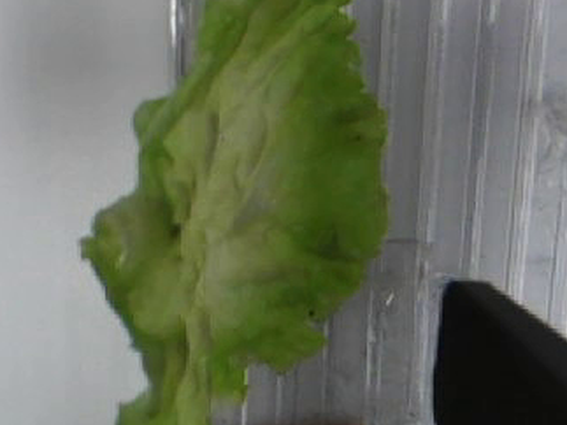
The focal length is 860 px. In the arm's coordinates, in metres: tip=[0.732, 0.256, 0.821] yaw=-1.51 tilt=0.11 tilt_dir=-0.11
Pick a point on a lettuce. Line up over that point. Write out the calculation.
Lettuce: at (248, 229)
Spot straight below the gripper: (184, 295)
Offset right in the image ≈ 0.017 m
Offset up in the image ≈ -0.008 m (measured in the arm's xy plane; from this camera angle, the point appears above the landing spot)
Image right, in the arm's axes = (cos(yaw), sin(yaw)) = (cos(-1.51), sin(-1.51)) = (0.061, -0.998)
Image up, in the arm's axes = (-sin(yaw), cos(yaw)) = (0.998, 0.061)
Move = offset right × image right + offset up × image up = 0.017 × (0.061, -0.998) + (-0.008) × (0.998, 0.061) = (-0.007, -0.017) m
Target = tip + move = (0.732, 0.256) + (-0.007, -0.017) = (0.725, 0.239) m
Length of the move = √((-0.007)² + (-0.017)²) = 0.018 m
Lined up already (within 0.02 m)? 0.018 < 0.02, so yes
